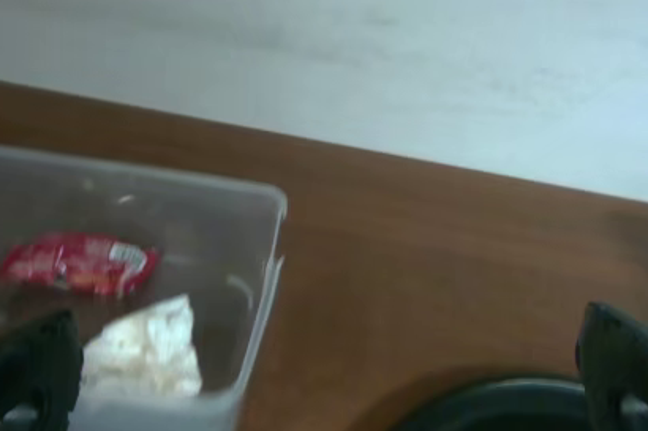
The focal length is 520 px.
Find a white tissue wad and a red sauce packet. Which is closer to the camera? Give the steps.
White tissue wad: pixel (139, 360), depth ≈ 36.3 cm
Red sauce packet: pixel (73, 261), depth ≈ 42.5 cm
Depths: 36.3 < 42.5
Closer to the camera: white tissue wad
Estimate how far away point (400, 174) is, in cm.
62.2
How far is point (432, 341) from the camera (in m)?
0.44
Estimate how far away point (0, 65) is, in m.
0.69
